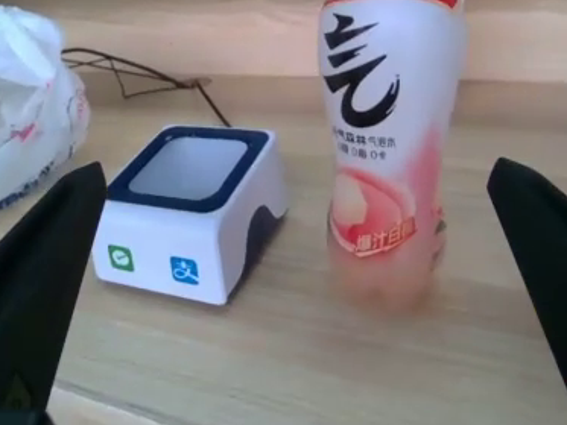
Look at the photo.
The spot at (522, 114): more than 8 inches from the lens or not? Answer: Yes
Compare the depth of the spot at (484, 55) and the spot at (364, 107); which is closer to the camera? Answer: The spot at (364, 107)
How far do you reckon the spot at (484, 55) is from the spot at (364, 107)? Answer: Approximately 16 inches
distance from camera to the spot at (362, 32)? Answer: Approximately 8 inches
Estimate the distance that separates the spot at (522, 114) and the spot at (377, 49). Answer: Approximately 13 inches
Distance from camera to the spot at (481, 73): does it exceed 50 inches? Answer: No
